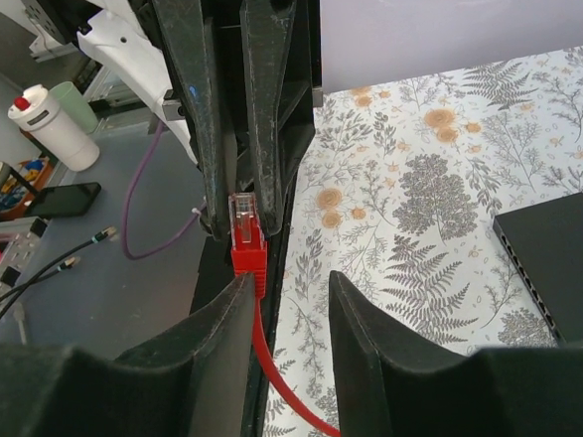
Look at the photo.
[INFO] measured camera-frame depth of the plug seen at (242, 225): 141 millimetres
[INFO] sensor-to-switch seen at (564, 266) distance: 397 millimetres
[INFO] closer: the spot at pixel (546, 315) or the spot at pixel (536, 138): the spot at pixel (546, 315)
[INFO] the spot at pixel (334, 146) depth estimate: 649 millimetres
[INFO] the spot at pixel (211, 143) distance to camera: 134 millimetres
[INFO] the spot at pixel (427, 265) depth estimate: 472 millimetres
